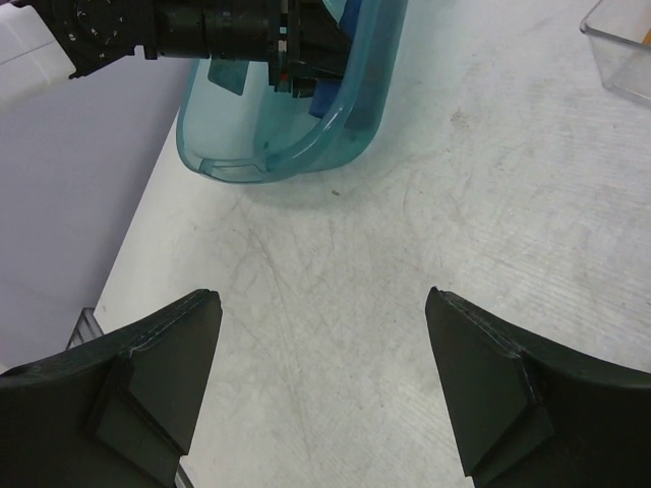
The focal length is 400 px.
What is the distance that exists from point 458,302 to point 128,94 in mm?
651

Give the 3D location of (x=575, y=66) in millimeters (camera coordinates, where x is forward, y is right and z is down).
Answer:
(277, 176, -124)

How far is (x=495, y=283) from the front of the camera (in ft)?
0.913

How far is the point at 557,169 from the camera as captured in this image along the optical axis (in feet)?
0.884

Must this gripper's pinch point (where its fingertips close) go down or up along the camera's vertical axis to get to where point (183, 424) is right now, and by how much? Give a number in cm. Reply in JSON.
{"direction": "down", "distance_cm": 3.3}

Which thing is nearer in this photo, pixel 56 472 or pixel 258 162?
pixel 56 472

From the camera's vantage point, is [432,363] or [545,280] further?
[432,363]

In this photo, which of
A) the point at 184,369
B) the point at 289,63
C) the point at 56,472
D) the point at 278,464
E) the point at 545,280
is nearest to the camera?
the point at 56,472

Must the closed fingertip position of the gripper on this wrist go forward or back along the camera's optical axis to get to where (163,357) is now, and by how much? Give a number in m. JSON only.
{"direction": "back", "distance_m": 0.050}

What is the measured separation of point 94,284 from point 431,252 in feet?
2.053

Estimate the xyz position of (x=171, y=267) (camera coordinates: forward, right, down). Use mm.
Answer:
(552, -210, 35)

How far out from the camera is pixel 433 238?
1.036ft

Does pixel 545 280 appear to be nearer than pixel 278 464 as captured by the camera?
Yes

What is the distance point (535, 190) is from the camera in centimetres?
27.6

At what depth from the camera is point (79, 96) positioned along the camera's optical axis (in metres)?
0.575

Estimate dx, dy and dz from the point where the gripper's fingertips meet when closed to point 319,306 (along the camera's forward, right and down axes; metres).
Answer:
(0.223, 0.000, 0.040)

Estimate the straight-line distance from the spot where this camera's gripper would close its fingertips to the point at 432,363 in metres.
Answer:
0.181

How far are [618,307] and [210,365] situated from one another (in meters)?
0.232

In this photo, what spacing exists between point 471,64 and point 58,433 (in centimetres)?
36.1

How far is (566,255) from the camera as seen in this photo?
25.5 cm

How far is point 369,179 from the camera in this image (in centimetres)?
36.9

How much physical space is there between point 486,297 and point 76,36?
1.141 feet

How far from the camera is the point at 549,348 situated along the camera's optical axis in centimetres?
8.7

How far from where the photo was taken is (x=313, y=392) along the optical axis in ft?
1.164

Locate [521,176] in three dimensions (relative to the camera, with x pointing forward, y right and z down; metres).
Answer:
(0.284, 0.141, -0.047)

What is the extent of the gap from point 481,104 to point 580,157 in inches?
3.45

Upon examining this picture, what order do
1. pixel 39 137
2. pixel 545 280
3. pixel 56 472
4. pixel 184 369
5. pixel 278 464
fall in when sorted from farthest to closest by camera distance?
pixel 39 137 > pixel 278 464 > pixel 545 280 > pixel 184 369 > pixel 56 472
